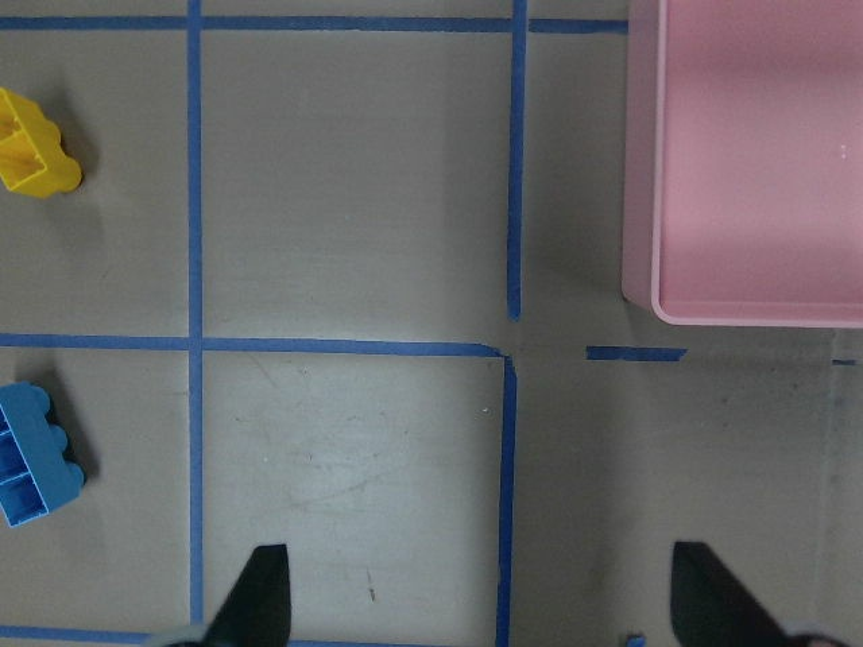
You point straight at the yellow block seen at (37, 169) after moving 11.4 in to the left and 5.4 in up.
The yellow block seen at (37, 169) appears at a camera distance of 17.1 in.
